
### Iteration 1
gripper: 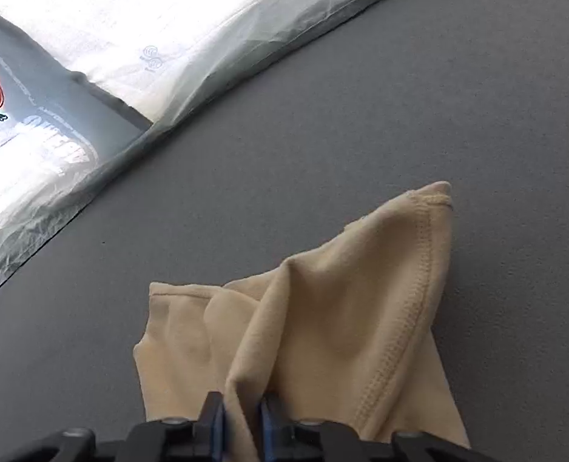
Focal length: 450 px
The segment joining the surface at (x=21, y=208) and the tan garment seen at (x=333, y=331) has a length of 50 cm.

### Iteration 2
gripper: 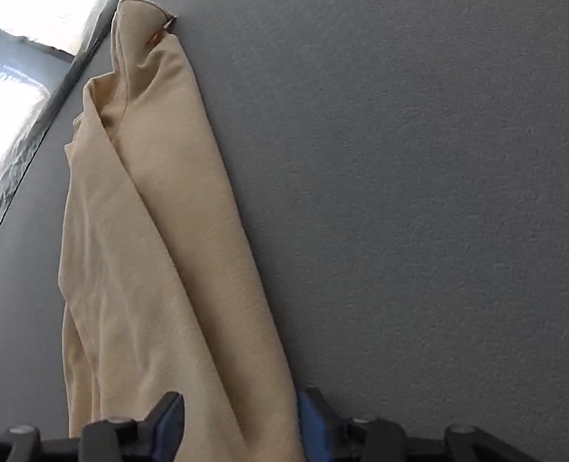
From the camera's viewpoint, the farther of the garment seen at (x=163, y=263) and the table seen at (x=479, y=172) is the garment.
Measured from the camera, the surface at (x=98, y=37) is 57 cm away.
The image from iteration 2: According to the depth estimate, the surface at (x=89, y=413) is 27 cm from the camera.
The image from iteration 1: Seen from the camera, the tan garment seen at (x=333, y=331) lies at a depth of 15 cm.
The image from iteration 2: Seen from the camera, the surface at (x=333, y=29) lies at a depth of 22 cm.
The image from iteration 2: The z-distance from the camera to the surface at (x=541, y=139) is 13 cm.
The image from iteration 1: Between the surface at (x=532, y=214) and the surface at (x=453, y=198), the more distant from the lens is the surface at (x=453, y=198).
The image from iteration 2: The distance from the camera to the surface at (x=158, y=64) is 32 cm.
